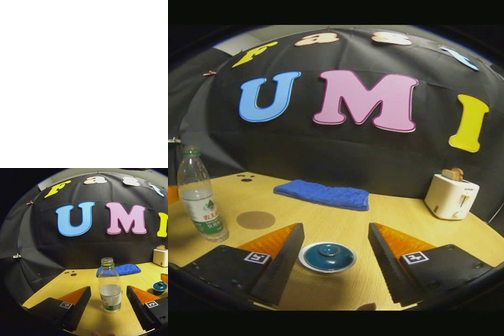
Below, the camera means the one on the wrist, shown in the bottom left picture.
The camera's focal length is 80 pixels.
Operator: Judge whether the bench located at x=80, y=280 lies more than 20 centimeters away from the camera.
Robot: Yes
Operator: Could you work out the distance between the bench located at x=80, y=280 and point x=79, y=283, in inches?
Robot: About 1.9 inches.
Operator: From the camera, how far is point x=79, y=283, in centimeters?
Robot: 46.1 centimeters, roughly.
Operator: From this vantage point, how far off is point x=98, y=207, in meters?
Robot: 0.487 meters or so.
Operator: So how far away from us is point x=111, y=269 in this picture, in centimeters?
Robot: It's 15.6 centimeters away.
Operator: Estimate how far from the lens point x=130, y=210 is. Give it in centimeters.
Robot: Somewhere near 44.2 centimeters.
